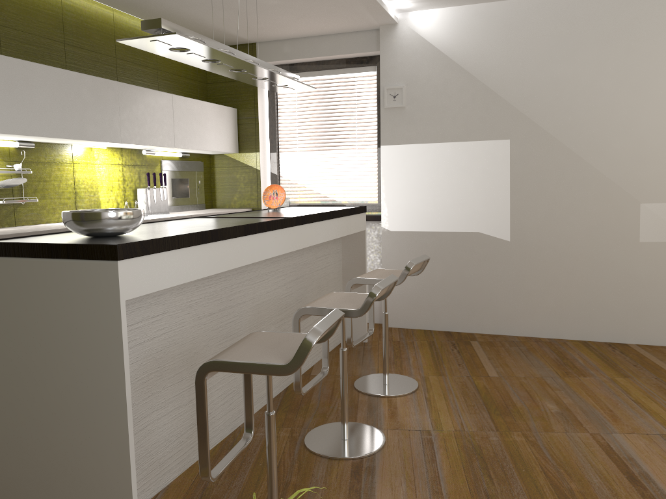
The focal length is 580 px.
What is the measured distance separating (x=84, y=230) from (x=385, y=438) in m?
1.78

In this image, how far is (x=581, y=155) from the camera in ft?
15.0

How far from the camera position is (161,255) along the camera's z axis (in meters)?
2.16

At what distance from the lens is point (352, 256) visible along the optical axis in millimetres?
4747

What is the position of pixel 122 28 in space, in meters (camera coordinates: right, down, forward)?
(-1.67, -1.76, 4.57)

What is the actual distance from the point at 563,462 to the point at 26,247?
2483 mm

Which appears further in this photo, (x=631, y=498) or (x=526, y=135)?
(x=526, y=135)

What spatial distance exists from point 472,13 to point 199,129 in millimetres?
2487

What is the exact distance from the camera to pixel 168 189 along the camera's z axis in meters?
5.17

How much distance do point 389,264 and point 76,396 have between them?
3.47 meters

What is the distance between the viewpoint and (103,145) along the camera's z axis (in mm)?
4295

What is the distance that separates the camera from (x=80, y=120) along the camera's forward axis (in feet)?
12.2

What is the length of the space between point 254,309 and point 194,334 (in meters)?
0.61

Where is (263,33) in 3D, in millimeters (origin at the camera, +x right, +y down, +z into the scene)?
(-626, -1938, 5168)

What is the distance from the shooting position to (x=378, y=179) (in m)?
5.42

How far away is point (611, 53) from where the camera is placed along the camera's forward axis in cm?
442

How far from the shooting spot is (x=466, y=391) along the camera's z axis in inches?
143

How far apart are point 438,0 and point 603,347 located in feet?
9.98

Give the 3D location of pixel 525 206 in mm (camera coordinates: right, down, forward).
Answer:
(1585, -351, 4758)

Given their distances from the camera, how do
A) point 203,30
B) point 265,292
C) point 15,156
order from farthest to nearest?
point 203,30
point 15,156
point 265,292

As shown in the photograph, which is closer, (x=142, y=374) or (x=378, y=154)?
(x=142, y=374)

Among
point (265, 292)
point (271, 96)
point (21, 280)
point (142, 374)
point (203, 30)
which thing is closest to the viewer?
point (21, 280)
